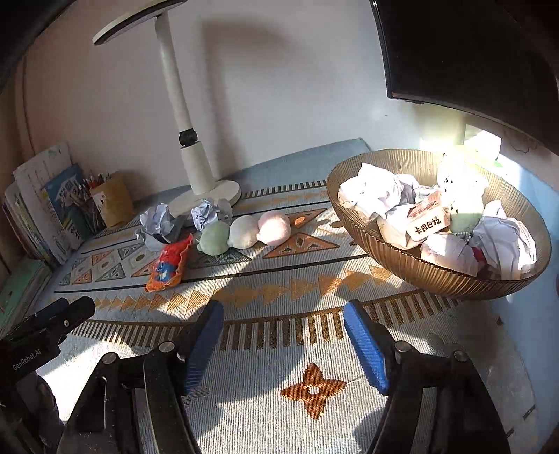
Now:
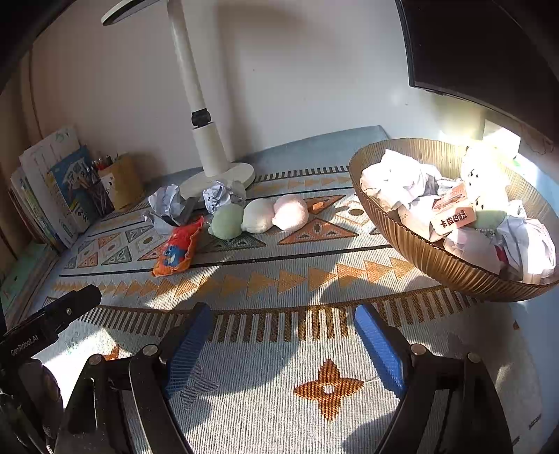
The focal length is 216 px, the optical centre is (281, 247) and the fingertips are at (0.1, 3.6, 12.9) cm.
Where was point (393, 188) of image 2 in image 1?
[368, 200]
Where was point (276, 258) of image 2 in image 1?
[261, 271]
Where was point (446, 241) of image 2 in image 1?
[423, 246]
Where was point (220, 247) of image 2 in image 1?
[208, 263]
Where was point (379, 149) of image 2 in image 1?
[356, 163]
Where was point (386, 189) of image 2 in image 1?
[362, 201]
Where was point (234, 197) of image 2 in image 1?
[221, 214]
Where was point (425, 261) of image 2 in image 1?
[401, 268]
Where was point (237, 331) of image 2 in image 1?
[226, 340]
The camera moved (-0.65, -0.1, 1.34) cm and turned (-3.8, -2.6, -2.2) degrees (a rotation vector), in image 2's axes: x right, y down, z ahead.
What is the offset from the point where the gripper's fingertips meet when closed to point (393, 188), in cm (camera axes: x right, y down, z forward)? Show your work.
Match in image 1: (368, 200)
Lens distortion: too large to triangulate
Estimated depth: about 15.9 cm
Right of the camera: about 9.4 cm
Down from the camera: about -5.0 cm
Offset = (right, down, depth) - fingertips = (9.4, -5.0, 15.9) - (0.1, 3.6, 12.9) = (9.3, -8.6, 3.0) cm
Between the fingers? no
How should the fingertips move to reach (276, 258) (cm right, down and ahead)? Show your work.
Match in image 1: (261, 271)
Lens distortion: small
With the camera's turn undone = (261, 271) rotated by (3.8, 2.6, 2.2) degrees = (270, 256)
Parallax in x = 270 - 276 = -6 px, too small to triangulate
Estimated depth: about 21.1 cm
Right of the camera = (x - centre x) * depth / focal length = (276 - 281) * 21.1 / 216 = -0.5 cm
Down from the camera = (y - centre y) * depth / focal length = (258 - 247) * 21.1 / 216 = 1.1 cm
Offset = (right, down, depth) - fingertips = (-0.5, 1.1, 21.1) - (0.1, 3.6, 12.9) = (-0.6, -2.5, 8.2) cm
Between the fingers? no
